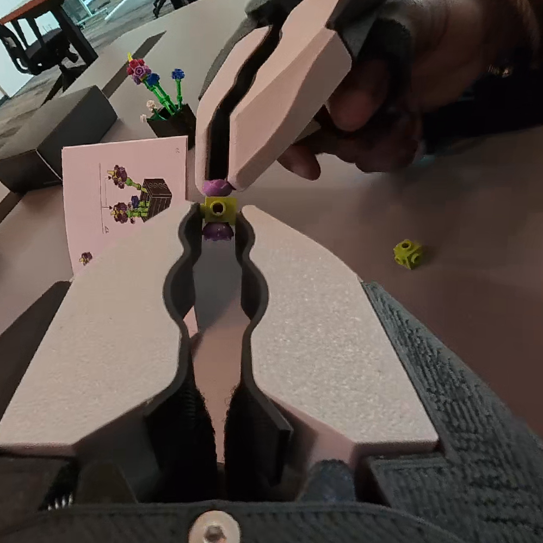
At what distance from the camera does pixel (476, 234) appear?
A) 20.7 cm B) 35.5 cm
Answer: A)
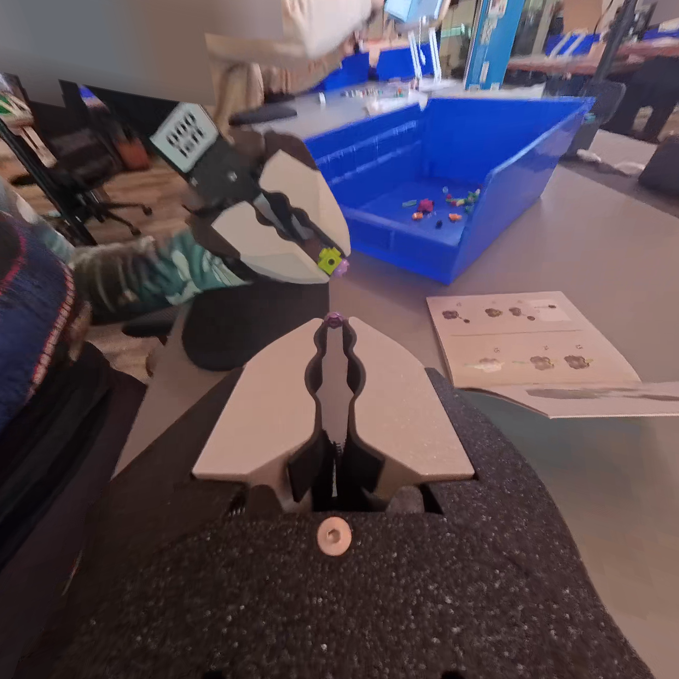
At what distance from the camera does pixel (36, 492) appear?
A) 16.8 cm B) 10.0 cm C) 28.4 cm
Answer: A)
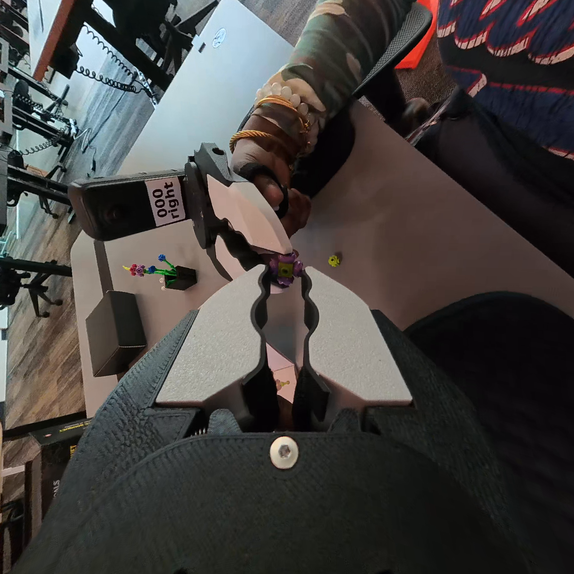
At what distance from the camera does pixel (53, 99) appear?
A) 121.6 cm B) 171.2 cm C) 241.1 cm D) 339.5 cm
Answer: D)
